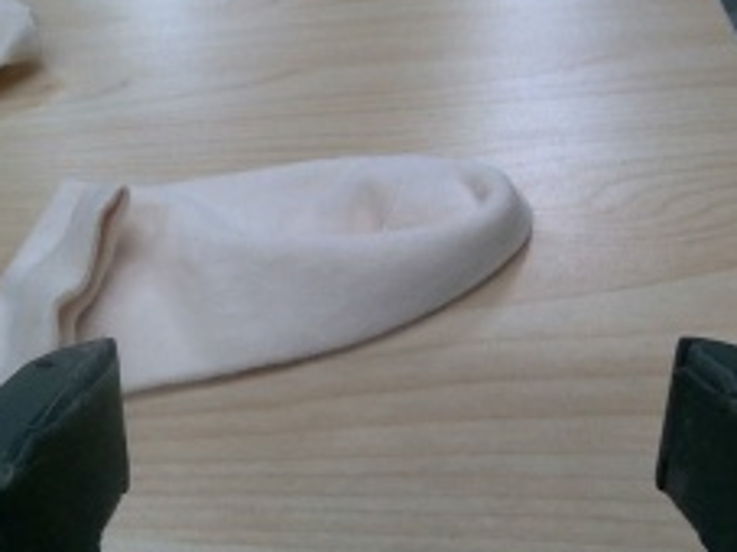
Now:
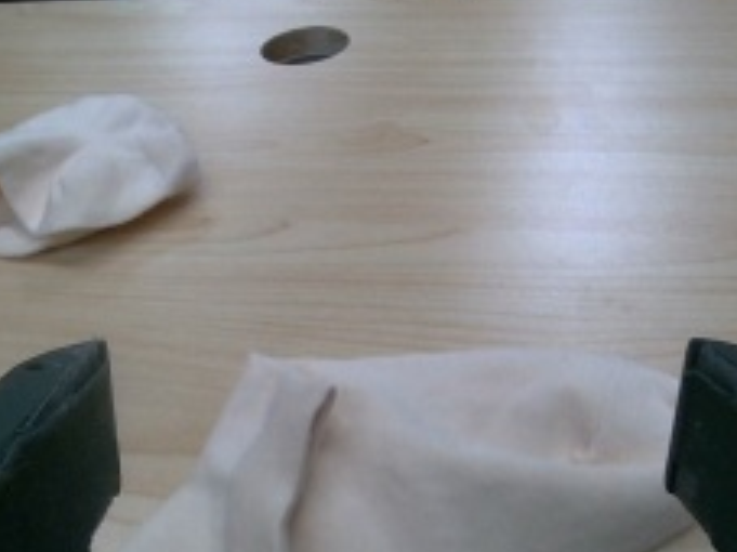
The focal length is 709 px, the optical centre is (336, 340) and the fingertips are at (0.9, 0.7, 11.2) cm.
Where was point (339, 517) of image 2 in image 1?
[129, 310]
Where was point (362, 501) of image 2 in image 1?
[153, 294]
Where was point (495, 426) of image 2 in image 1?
[293, 219]
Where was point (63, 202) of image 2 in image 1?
out of view
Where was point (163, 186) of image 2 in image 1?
[1, 54]
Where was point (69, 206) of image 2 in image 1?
out of view
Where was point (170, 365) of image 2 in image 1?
out of view
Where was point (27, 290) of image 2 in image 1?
out of view
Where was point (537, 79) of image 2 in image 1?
out of view
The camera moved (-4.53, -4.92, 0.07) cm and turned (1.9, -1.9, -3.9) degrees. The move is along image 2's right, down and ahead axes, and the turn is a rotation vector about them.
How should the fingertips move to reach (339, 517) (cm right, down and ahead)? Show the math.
Match in image 1: (129, 310)
Lens distortion: small
With the camera's turn undone = (129, 310) rotated by (-1.9, 1.9, 3.9) degrees = (156, 321)
Disparity in y = 321 - 517 = -196 px
Pixels from centre = 321 - 340 = -19 px
Depth = (focal length * move down - pixels from centre * move ahead) / disparity = (709 * (-4.92) - (-19) * 0.07) / (-196) = (-3488.28 - (-1.33)) / (-196) = -3486.95 / (-196) = 17.8 cm
Right of the camera = (x - centre x) * depth / focal length = (339 - 336) * 17.8 / 709 = 0.1 cm
Down from the camera = (y - centre y) * depth / focal length = (517 - 340) * 17.8 / 709 = 4.4 cm
From the fingertips = (right, down, depth) - fingertips = (0.1, 4.4, 17.8) - (0.9, 0.7, 11.2) = (-0.8, 3.7, 6.6) cm
Between the fingers? no
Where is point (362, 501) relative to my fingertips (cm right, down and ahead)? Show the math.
Match in image 1: (153, 294)
Lens distortion: small
With the camera's turn undone = (153, 294) rotated by (-1.9, 1.9, 3.9) degrees = (181, 306)
Disparity in y = 306 - 501 = -195 px
Pixels from centre = 306 - 340 = -34 px
Depth = (focal length * move down - pixels from centre * move ahead) / disparity = (709 * (-4.92) - (-34) * 0.07) / (-195) = (-3488.28 - (-2.38)) / (-195) = -3485.9 / (-195) = 17.9 cm
Right of the camera = (x - centre x) * depth / focal length = (362 - 336) * 17.9 / 709 = 0.7 cm
Down from the camera = (y - centre y) * depth / focal length = (501 - 340) * 17.9 / 709 = 4.1 cm
From the fingertips = (right, down, depth) - fingertips = (0.7, 4.1, 17.9) - (0.9, 0.7, 11.2) = (-0.2, 3.4, 6.7) cm
Between the fingers? no
